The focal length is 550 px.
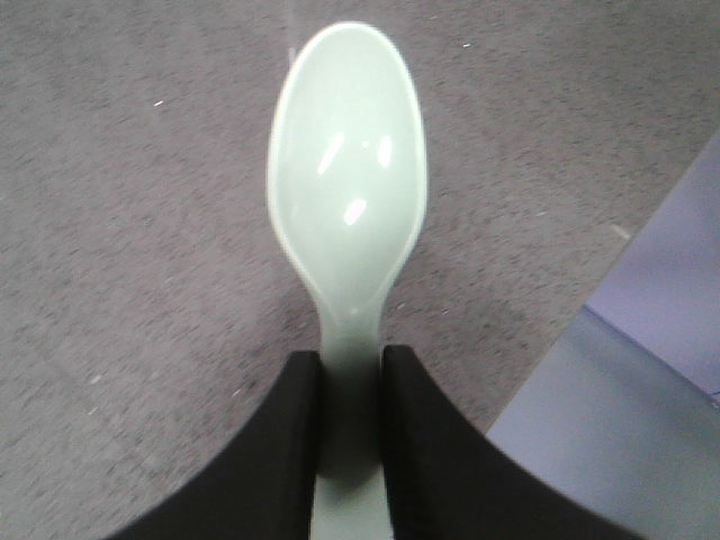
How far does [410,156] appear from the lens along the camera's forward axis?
0.395 ft

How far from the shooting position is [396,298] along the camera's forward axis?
1.395 feet

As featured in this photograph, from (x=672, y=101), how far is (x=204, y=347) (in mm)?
463

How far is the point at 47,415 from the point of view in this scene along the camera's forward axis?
1.245ft

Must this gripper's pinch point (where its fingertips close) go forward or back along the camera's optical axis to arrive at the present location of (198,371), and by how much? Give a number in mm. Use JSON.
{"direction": "forward", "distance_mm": 274}

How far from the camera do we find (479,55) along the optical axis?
0.533 m

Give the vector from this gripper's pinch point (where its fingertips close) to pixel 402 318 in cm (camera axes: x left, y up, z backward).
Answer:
(-4.1, -2.5, -29.9)

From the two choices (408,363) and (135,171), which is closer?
(408,363)

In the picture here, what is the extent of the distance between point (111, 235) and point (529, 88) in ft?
1.262

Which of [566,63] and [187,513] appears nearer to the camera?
[187,513]

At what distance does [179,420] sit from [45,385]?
0.314ft

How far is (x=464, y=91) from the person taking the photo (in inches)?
20.26

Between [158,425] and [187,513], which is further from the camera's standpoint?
[158,425]

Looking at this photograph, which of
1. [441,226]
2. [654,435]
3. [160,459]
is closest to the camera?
[160,459]

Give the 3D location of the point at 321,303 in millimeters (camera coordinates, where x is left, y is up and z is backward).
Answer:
(6, -12, -119)

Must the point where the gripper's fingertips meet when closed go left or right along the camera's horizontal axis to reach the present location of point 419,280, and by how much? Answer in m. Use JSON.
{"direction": "right", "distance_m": 0.055}

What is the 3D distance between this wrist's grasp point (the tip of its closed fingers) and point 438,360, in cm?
29.9

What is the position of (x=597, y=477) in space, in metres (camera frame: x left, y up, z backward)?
(-0.499, -0.461, -1.121)

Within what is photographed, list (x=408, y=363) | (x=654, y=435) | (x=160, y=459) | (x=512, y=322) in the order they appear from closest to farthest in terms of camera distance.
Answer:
(x=408, y=363) → (x=160, y=459) → (x=512, y=322) → (x=654, y=435)

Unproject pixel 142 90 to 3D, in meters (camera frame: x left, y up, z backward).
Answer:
(0.184, 0.140, -0.502)

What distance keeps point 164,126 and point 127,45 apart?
0.104 meters

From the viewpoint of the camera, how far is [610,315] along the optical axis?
110.3 cm

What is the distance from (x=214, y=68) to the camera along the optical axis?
1.701ft

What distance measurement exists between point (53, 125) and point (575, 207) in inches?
17.54

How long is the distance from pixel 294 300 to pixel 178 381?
0.325ft

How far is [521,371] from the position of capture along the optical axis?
1.330 ft

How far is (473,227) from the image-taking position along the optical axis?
0.454 m
